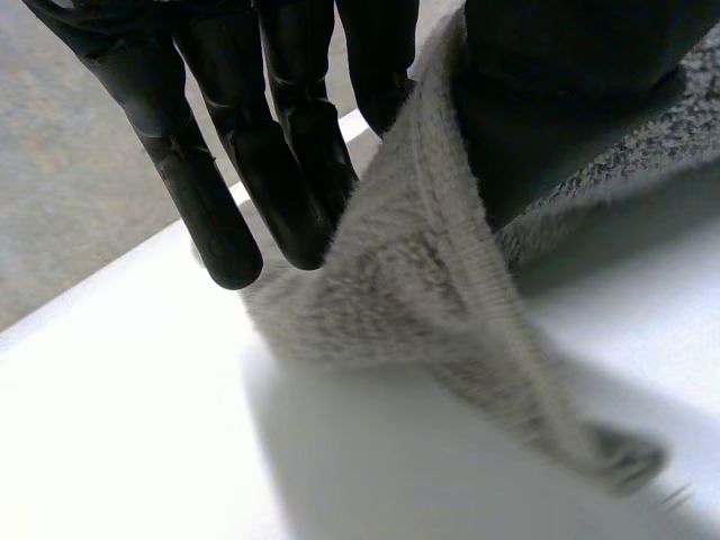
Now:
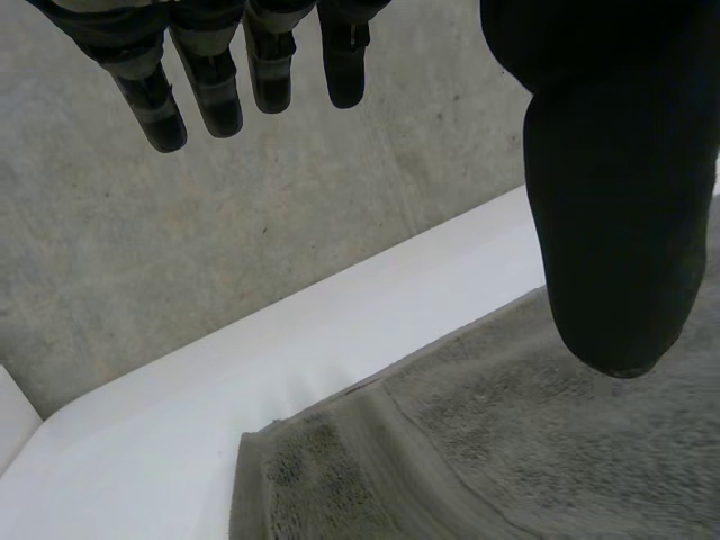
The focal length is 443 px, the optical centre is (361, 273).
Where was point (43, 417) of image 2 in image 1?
out of view
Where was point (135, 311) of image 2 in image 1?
[21, 250]
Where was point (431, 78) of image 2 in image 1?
out of view
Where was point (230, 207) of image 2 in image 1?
[99, 129]
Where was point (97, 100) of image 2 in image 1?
out of view
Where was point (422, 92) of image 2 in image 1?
out of view
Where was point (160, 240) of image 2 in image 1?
[28, 173]
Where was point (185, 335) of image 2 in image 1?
[82, 269]
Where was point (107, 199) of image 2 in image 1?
out of view
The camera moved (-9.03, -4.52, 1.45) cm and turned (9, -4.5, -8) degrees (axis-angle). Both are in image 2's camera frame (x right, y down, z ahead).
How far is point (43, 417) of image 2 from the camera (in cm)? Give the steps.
In image 1: out of view, so can't triangulate
Depth by eye ≈ 55.7 cm
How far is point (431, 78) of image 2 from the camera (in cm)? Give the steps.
In image 1: out of view, so can't triangulate
Depth by eye ≈ 65.0 cm
